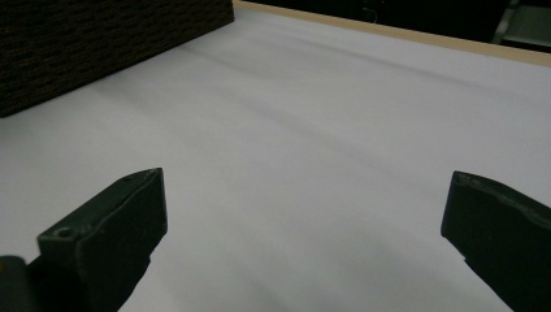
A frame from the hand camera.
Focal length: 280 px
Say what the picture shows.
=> An open gripper with dark fingers is above a white surface, with a dark woven-textured object in the upper left corner.
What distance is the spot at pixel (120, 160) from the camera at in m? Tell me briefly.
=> It's 0.265 metres away.
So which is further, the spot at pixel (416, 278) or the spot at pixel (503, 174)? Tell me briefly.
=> I'd go with the spot at pixel (503, 174).
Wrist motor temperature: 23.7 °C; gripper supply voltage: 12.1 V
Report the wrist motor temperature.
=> 23.7 °C
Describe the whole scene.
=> Two dark gripper fingers reach in from the left and right over a mostly empty white surface. A dark brown, woven-textured object sits at the upper left. The surface has a light tan edge along the top, with a dark background beyond it.
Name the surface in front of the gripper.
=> A white tabletop
